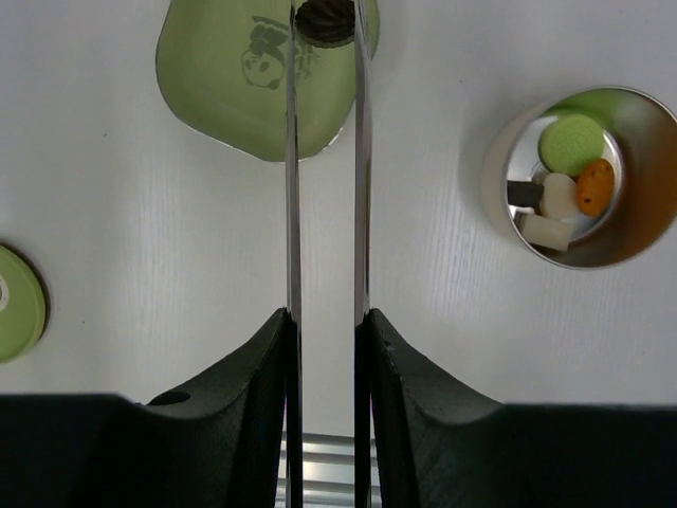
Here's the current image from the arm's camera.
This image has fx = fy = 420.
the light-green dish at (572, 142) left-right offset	right: 17.7 centimeters
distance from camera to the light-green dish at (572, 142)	30.3 centimeters
